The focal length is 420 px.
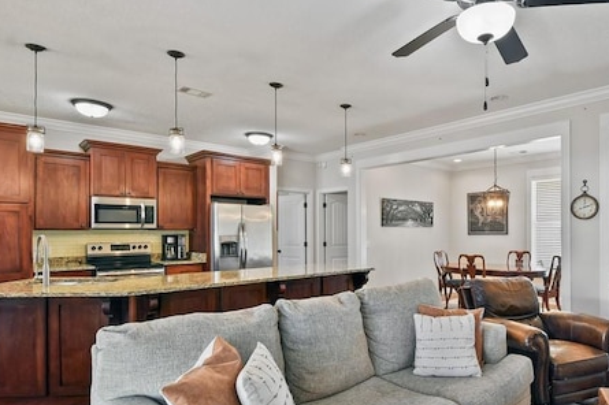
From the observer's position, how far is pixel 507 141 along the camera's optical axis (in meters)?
4.65

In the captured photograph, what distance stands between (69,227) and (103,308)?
2.65 meters

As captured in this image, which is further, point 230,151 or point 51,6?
point 230,151

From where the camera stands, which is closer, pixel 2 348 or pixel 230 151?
pixel 2 348

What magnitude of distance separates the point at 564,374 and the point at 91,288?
3403 mm

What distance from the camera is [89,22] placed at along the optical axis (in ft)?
9.79

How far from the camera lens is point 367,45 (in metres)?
3.15

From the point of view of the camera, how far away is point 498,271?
5631mm

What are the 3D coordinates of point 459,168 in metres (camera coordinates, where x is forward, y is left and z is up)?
(8.49, -3.23, 0.69)

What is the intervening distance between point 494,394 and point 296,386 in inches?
42.9

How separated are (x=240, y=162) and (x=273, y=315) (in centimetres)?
452

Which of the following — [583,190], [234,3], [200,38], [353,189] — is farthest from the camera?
[353,189]

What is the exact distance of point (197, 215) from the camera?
637 centimetres

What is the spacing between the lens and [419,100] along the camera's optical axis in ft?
14.4

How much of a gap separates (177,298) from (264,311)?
1.45 m

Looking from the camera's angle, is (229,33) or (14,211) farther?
(14,211)

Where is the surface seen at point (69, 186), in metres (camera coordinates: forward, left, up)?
(5.48, 2.80, 0.18)

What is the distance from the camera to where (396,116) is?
5.06m

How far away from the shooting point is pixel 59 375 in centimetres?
336

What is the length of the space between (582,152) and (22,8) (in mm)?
4670

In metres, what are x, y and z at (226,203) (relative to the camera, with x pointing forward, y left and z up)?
(6.33, 1.10, -0.02)

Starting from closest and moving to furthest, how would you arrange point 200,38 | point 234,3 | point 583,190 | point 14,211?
1. point 234,3
2. point 200,38
3. point 583,190
4. point 14,211

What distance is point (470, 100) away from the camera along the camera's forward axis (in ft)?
14.3
